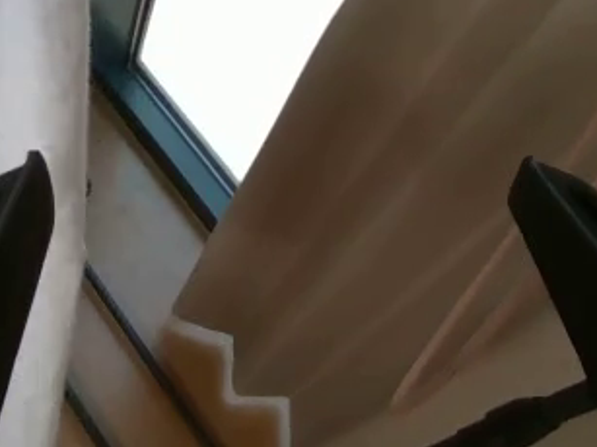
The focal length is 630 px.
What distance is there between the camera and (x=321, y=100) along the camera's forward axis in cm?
79.6

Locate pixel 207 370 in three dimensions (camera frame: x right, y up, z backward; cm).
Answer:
(-19.2, -30.4, -129.9)

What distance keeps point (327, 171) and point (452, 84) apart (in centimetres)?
25.5

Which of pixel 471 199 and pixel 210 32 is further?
pixel 210 32

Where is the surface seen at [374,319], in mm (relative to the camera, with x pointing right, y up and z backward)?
(119, -154, -1028)

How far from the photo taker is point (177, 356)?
128.6 cm

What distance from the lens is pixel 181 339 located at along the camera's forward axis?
1.310 meters

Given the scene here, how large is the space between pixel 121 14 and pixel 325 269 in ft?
2.723

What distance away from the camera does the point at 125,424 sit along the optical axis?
1.184 meters

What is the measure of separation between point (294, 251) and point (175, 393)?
417mm

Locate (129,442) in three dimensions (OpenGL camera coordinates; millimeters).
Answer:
(-322, -415, -1171)

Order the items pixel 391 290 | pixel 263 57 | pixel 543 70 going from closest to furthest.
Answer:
pixel 543 70
pixel 391 290
pixel 263 57

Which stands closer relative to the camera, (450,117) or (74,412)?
(450,117)

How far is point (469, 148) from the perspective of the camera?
713 millimetres

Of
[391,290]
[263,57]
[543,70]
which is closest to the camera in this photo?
[543,70]

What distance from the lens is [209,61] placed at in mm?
1441

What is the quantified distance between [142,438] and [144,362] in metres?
0.148

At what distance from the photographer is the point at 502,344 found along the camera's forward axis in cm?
80.3

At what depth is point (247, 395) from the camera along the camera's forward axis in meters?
1.316

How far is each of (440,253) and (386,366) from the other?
25.8cm

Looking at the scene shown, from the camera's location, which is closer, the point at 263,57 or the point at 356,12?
the point at 356,12

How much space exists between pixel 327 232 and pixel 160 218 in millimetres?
576

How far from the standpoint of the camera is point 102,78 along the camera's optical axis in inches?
60.60
